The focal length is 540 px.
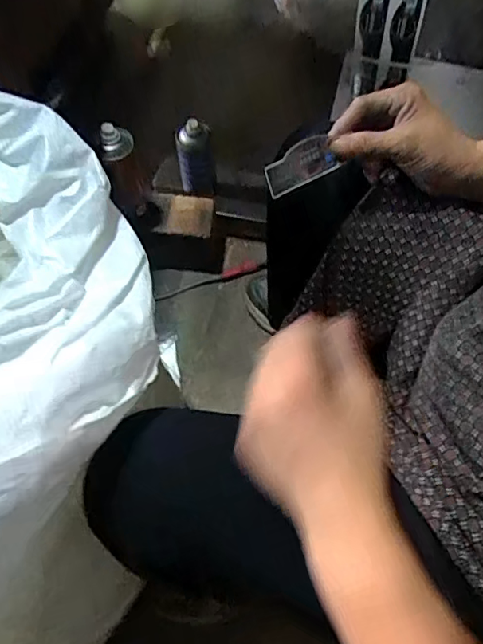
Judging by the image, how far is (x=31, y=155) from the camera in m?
0.440

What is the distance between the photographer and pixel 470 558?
34.4 cm

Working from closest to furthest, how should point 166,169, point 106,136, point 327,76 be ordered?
point 106,136 → point 166,169 → point 327,76

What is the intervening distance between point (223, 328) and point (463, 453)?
1.940 feet

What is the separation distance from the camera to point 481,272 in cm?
44.2

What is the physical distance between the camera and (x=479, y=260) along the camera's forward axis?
44.1 centimetres

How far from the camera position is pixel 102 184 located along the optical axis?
44.4 cm

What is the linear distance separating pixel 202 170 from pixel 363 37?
0.432 meters

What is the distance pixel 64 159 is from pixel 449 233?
324 mm

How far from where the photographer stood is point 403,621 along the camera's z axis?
0.259 meters

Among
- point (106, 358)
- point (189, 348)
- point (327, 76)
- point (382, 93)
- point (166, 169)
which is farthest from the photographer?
point (327, 76)

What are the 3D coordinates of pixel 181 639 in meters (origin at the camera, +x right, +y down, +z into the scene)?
(-0.078, 0.418, 0.716)

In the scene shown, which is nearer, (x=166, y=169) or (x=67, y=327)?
(x=67, y=327)

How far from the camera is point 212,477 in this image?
393 mm

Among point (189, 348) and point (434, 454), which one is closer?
point (434, 454)

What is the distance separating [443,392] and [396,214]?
0.542 feet

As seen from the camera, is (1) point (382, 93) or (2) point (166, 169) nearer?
(1) point (382, 93)

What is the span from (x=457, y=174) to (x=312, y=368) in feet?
0.764

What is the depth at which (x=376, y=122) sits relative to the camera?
426mm

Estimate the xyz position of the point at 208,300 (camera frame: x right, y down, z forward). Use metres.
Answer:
(-0.057, -0.037, 0.944)

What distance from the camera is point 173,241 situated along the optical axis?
2.950 feet

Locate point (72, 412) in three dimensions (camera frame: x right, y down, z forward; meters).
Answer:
(-0.104, 0.056, 0.339)

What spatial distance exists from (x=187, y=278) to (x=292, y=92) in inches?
26.48
